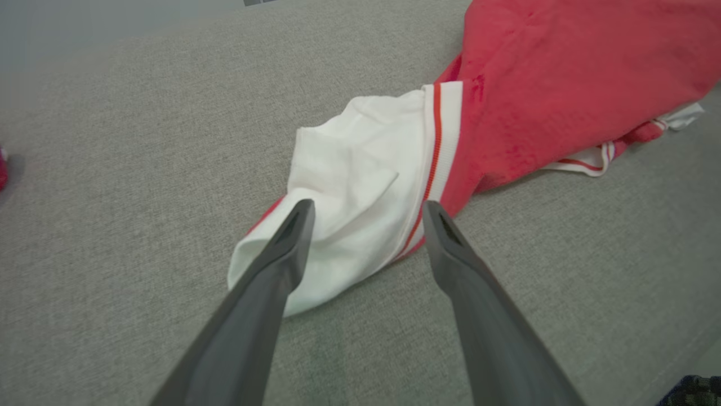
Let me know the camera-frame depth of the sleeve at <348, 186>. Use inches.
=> I'd estimate 4.6 in.
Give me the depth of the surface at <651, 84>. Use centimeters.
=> Close to 16.6 cm.
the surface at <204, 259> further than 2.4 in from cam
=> Yes
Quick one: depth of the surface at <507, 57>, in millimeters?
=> Close to 147 mm.
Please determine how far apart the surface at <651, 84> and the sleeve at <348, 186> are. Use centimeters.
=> About 21.0 cm.
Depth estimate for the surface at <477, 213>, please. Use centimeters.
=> Depth: 15.1 cm.
